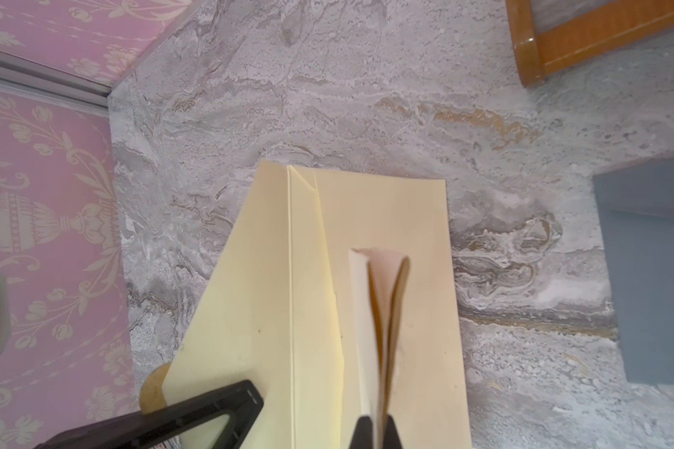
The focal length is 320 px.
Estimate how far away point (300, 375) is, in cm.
16.8
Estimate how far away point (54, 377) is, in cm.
48.7
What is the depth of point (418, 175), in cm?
24.3
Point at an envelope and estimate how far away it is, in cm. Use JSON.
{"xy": [272, 324], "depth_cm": 16.6}
